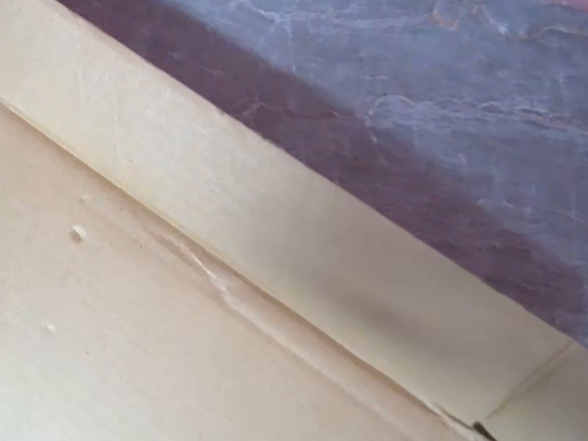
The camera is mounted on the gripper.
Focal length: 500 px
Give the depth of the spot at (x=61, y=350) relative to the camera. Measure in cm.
20.3 cm
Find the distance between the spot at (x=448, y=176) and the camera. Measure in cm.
25.7 cm
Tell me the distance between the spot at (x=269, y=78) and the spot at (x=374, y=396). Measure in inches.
5.7 in
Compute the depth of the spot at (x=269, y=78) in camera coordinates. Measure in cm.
25.4 cm
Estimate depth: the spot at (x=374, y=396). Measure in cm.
22.5 cm
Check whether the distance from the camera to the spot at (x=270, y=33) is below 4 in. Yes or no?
No
